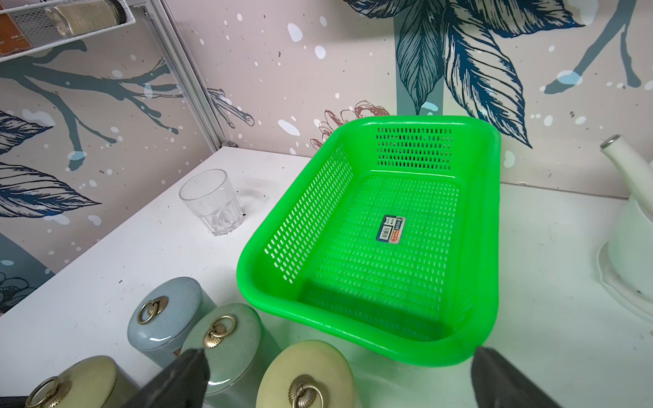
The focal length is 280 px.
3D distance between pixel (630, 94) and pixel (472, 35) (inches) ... 8.6
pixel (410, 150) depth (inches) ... 19.6
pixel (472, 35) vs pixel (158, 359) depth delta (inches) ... 4.2
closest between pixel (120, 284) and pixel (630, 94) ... pixel (630, 94)
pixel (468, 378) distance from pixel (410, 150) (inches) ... 13.4
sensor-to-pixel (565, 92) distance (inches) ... 15.4
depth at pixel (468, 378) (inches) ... 10.7
